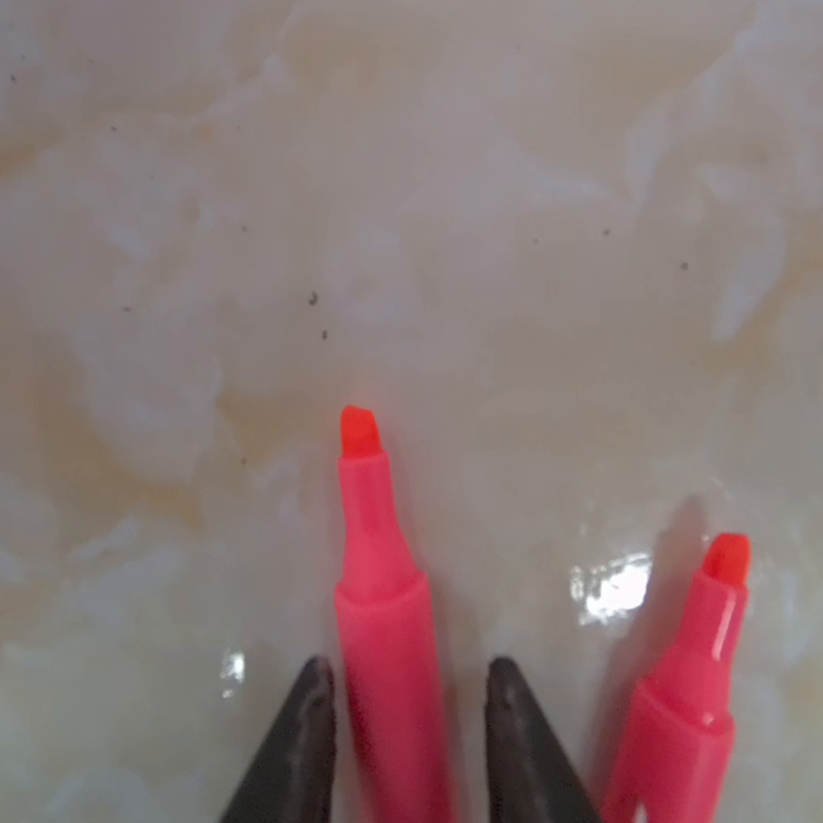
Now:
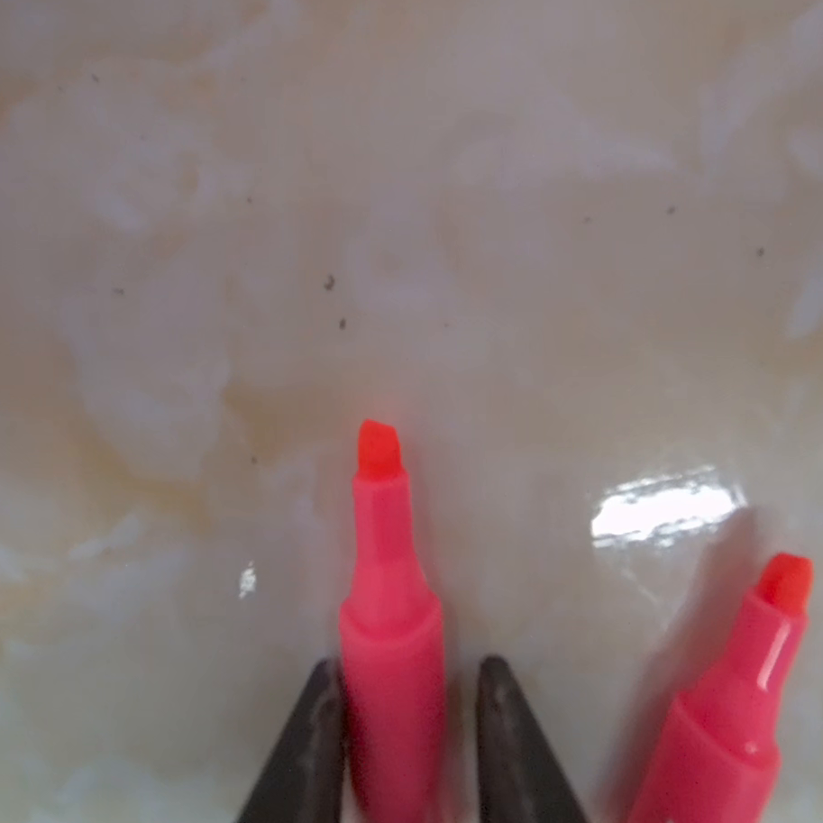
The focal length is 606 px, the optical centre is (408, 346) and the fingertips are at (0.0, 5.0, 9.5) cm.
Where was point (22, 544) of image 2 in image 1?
[25, 548]
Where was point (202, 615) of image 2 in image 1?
[193, 613]
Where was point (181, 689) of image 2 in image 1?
[171, 689]
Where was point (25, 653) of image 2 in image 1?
[23, 656]
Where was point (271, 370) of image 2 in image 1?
[261, 377]
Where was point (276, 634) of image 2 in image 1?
[263, 630]
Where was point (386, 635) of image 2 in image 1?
[376, 600]
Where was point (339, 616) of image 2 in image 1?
[328, 600]
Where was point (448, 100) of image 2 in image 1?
[414, 143]
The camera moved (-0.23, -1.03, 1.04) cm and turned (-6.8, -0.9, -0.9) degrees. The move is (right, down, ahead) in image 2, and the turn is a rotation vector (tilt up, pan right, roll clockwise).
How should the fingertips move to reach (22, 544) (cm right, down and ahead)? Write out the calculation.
In image 1: (25, 548)
Lens distortion: small
Without the rotation = (25, 548) rotated by (6.8, 0.9, 0.9) degrees = (47, 464)
Shift in y = 464 - 544 = -80 px
Pixels from centre = 464 - 346 = 118 px
Depth = (focal length · move down - pixels from centre · move ahead) / shift = (606 · (-1.03) - 118 · 1.04) / (-80) = (-624.18 - 122.72) / (-80) = -746.9 / (-80) = 9.3 cm
Right of the camera ≈ -5.9 cm
Down from the camera ≈ 2.9 cm
Offset = (right, down, depth) - fingertips = (-5.9, 2.9, 9.3) - (0.0, 5.0, 9.5) = (-5.9, -2.1, -0.2) cm
Between the fingers? no
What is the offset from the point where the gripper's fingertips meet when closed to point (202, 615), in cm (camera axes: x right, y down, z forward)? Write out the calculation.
In image 1: (193, 613)
Lens distortion: small
Without the rotation = (193, 613) rotated by (6.8, 0.9, 0.9) degrees = (209, 527)
Shift in y = 527 - 615 = -88 px
Pixels from centre = 527 - 346 = 181 px
Depth = (focal length · move down - pixels from centre · move ahead) / shift = (606 · (-1.03) - 181 · 1.04) / (-88) = (-624.18 - 188.24) / (-88) = -812.42 / (-88) = 9.2 cm
Right of the camera ≈ -3.1 cm
Down from the camera ≈ 3.8 cm
Offset = (right, down, depth) - fingertips = (-3.1, 3.8, 9.2) - (0.0, 5.0, 9.5) = (-3.1, -1.2, -0.3) cm
Between the fingers? maybe
